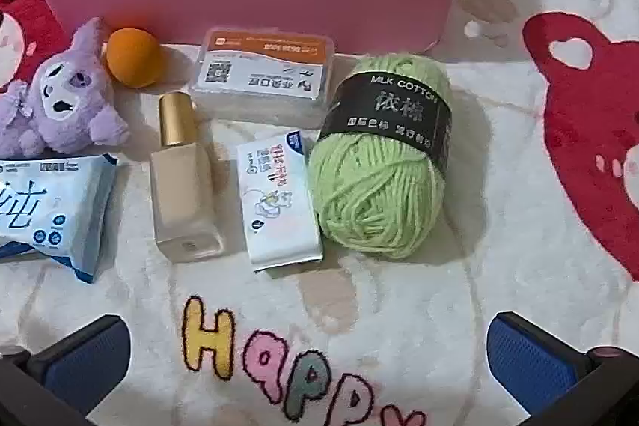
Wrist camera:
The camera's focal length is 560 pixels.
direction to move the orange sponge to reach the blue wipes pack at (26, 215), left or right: left
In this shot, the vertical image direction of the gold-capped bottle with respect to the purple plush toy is down.
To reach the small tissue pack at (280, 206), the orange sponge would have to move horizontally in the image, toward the right.
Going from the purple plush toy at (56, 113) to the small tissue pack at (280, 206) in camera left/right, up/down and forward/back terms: 14.9 cm to the right, 6.0 cm down and 1.3 cm back.
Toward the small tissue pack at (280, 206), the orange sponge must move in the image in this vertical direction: down.
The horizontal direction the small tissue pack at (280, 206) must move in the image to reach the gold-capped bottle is left.
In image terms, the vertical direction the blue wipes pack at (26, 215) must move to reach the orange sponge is up.
